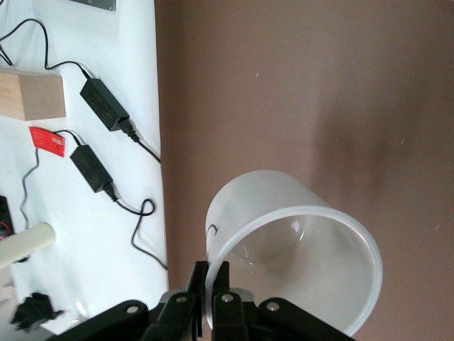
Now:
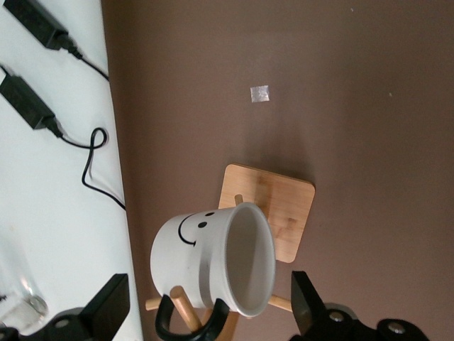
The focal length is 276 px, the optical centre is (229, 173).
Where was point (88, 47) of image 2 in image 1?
[145, 132]
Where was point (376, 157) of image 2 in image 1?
[413, 281]
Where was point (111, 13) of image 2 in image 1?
[167, 107]
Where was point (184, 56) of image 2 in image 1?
[230, 155]
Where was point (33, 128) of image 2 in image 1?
[95, 191]
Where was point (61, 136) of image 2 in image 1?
[116, 200]
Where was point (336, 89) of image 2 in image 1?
[376, 211]
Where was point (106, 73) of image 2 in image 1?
[159, 156]
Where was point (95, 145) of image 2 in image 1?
[144, 212]
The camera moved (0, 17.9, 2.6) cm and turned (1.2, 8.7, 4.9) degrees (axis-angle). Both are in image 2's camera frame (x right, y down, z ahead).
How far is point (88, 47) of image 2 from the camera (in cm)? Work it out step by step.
In image 1: (145, 132)
Lens distortion: small
Without the rotation = (145, 132) rotated by (-1.2, -8.7, -4.9) degrees = (94, 145)
Shift in y = 145 - 47 = 98 px
Pixels from centre = 145 - 173 = -28 px
Depth = (focal length × move down - pixels from centre × move ahead) / shift = (276 × 17.9 - (-28) × 2.6) / 98 = (4940.4 - (-72.8)) / 98 = 5013.2 / 98 = 51.2 cm
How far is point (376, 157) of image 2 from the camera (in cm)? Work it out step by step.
In image 1: (413, 281)
Lens distortion: small
Without the rotation = (413, 281) rotated by (-1.2, -8.7, -4.9) degrees = (367, 265)
Shift in y = 265 - 157 = 108 px
Pixels from centre = 265 - 173 = 92 px
Depth = (focal length × move down - pixels from centre × move ahead) / shift = (276 × 17.9 - 92 × 2.6) / 108 = (4940.4 - 239.2) / 108 = 4701.2 / 108 = 43.5 cm
